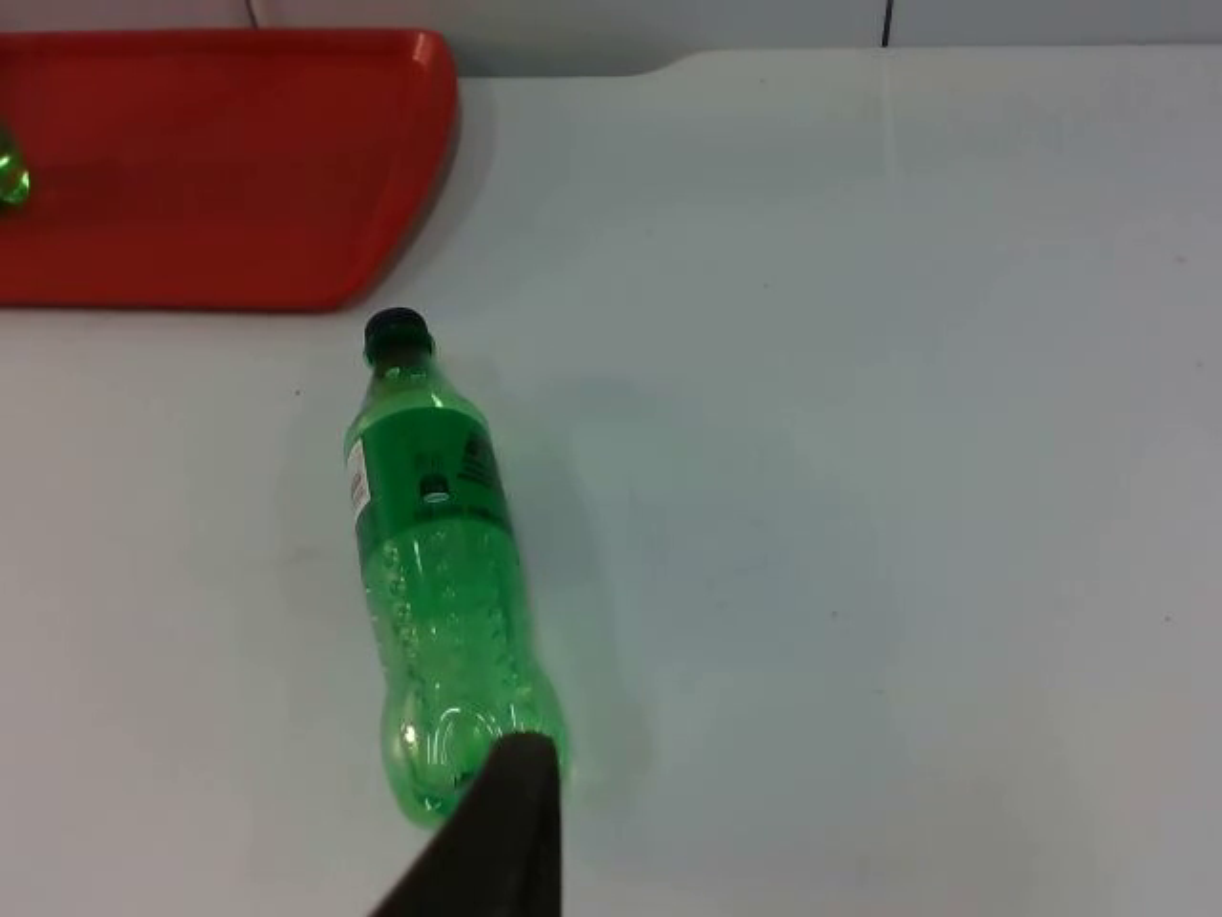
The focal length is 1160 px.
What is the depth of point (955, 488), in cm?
49.9
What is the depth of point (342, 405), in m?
0.553
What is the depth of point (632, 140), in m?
0.680
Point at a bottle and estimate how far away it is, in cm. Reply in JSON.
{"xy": [468, 686], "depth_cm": 37.0}
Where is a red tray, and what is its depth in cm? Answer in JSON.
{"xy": [218, 170], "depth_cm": 67.7}
